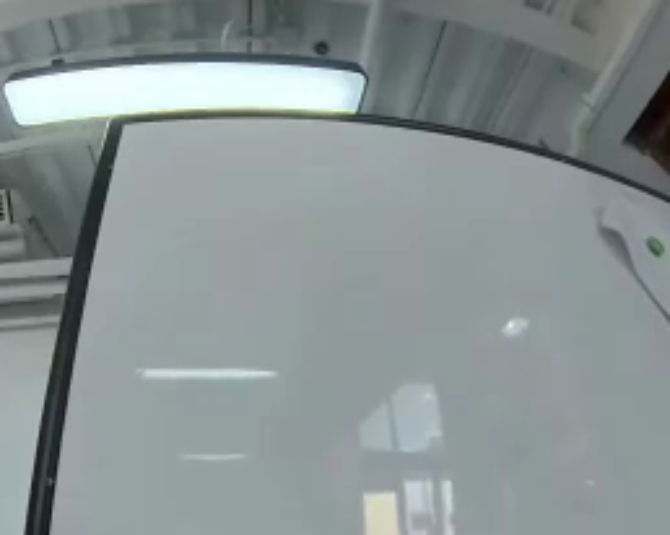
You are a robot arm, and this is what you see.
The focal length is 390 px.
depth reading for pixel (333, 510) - 24.5 cm
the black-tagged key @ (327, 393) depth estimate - Black-tagged key not visible
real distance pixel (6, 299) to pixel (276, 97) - 202.4 cm
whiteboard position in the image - (440, 401)
